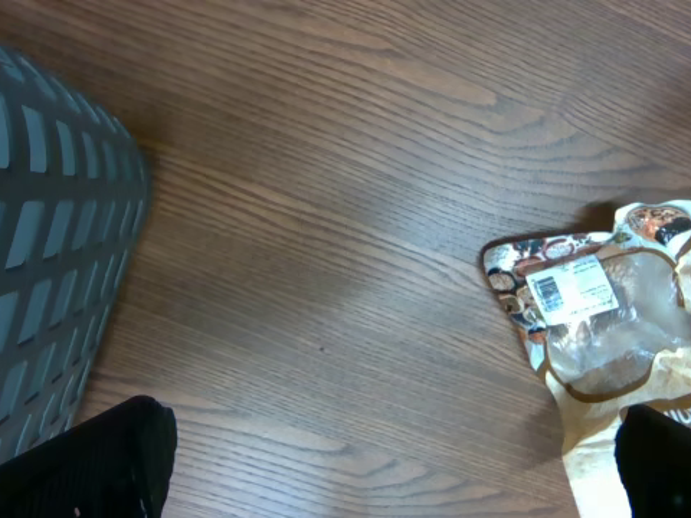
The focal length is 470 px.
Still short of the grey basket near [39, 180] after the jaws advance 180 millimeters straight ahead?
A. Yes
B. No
B. No
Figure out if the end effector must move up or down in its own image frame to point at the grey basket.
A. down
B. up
B. up
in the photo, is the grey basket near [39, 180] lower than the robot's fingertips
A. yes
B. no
B. no
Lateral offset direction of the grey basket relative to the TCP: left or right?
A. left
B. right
A. left
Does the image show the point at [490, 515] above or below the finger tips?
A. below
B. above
A. below
